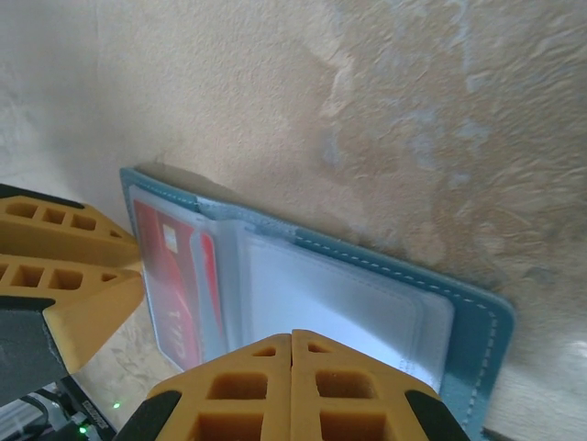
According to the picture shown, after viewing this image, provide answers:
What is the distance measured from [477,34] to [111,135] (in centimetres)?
15.5

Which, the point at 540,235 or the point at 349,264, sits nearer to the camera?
the point at 540,235

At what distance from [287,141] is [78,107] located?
13.3 centimetres

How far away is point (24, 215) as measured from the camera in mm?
158

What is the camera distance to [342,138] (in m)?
0.091

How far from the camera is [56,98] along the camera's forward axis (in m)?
0.191

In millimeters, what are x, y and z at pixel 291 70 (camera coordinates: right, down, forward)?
(0, -39, 95)

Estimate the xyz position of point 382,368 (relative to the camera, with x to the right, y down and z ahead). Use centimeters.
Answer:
(1.8, 3.0, 7.1)

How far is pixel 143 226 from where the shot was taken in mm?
165

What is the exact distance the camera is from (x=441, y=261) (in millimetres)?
86

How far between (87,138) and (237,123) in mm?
112

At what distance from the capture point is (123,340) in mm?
252

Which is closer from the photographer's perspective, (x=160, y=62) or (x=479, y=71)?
(x=479, y=71)

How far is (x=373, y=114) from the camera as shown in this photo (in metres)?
0.084

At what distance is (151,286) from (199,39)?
0.397 ft

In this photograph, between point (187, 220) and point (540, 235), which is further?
point (187, 220)

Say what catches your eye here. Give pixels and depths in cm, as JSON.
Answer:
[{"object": "thin red strip", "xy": [209, 270], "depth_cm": 14.0}, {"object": "teal card holder", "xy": [477, 322], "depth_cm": 8.2}, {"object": "red credit card", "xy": [166, 266], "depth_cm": 16.3}]

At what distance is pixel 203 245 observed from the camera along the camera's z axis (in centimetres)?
13.7
